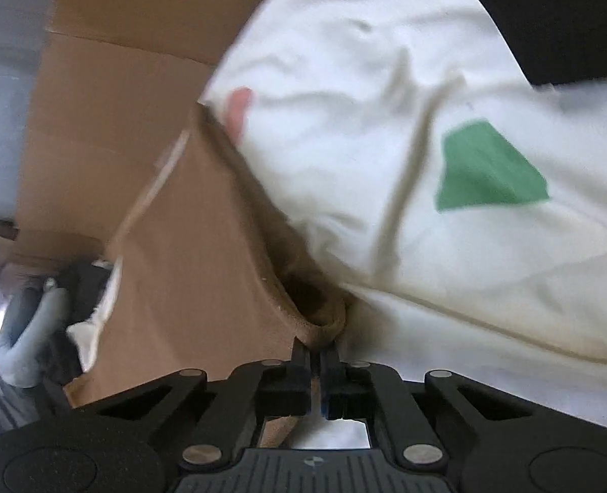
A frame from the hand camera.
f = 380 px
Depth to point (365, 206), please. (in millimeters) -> 193 mm.
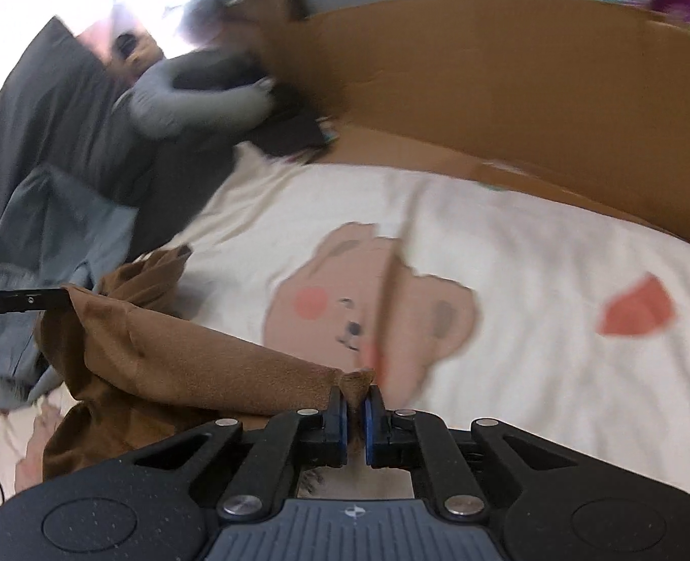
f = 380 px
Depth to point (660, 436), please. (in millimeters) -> 169 mm.
